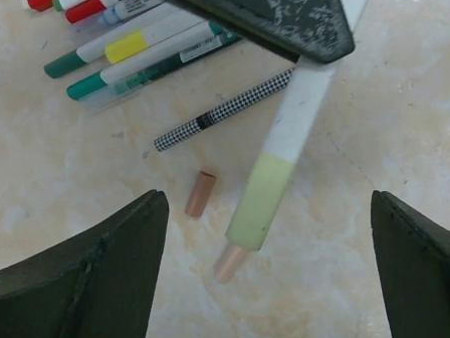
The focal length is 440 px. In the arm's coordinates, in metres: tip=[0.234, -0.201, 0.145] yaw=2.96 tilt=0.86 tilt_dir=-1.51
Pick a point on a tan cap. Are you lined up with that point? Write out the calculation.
Tan cap: at (206, 179)
Spot straight below the gripper: (268, 205)
Error right in the picture ~ -0.077 m
Error up in the picture ~ -0.007 m (measured in the arm's xy plane; from this camera angle, the point appears above the landing spot)
Picture right, in the arm's axes = (cos(yaw), sin(yaw)) = (cos(2.96), sin(2.96)) = (-0.984, 0.181)
Picture up, in the arm's axes = (-sin(yaw), cos(yaw)) = (-0.181, -0.984)
Move = error right * picture right + error up * picture up = -0.077 * (-0.984, 0.181) + (-0.007) * (-0.181, -0.984) = (0.077, -0.007) m
Target = tip + move = (0.234, -0.201) + (0.077, -0.007) = (0.311, -0.208) m
Distance to move = sqrt(0.077**2 + (-0.007)**2) = 0.077 m
Lined up (within 0.02 m)? 0.077 >= 0.02, so no
